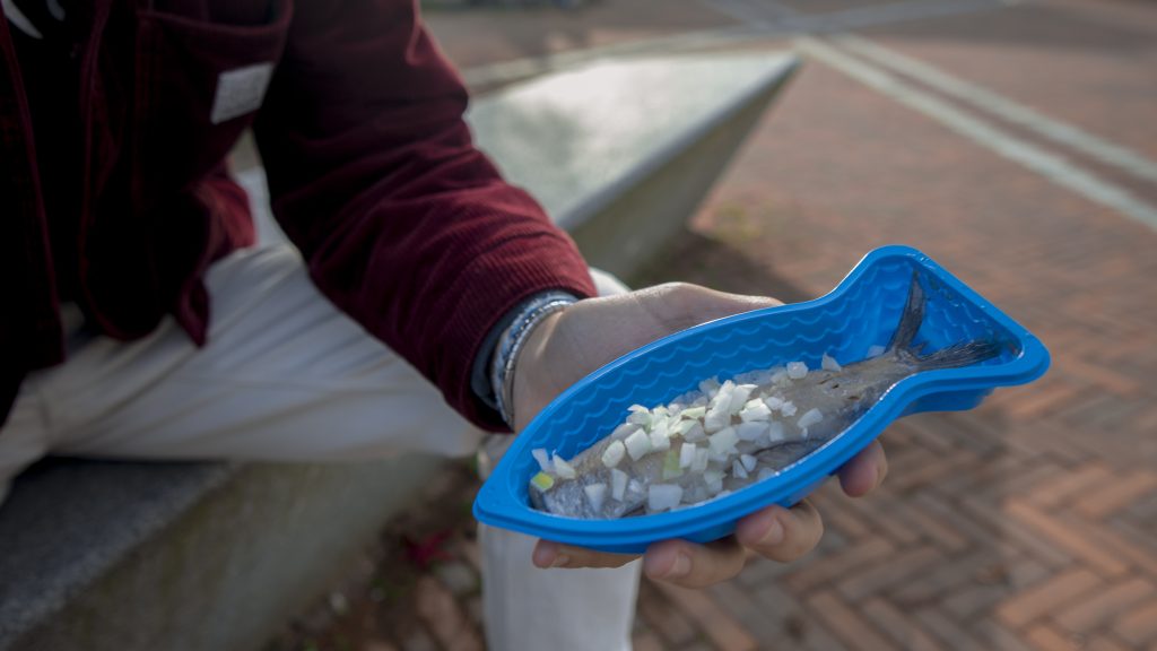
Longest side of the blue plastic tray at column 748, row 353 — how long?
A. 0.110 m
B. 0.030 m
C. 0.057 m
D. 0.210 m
D

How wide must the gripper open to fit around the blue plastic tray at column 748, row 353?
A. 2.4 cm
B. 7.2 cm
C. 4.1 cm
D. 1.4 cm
B

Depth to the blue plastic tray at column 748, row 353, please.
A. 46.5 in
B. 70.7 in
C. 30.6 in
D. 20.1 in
D

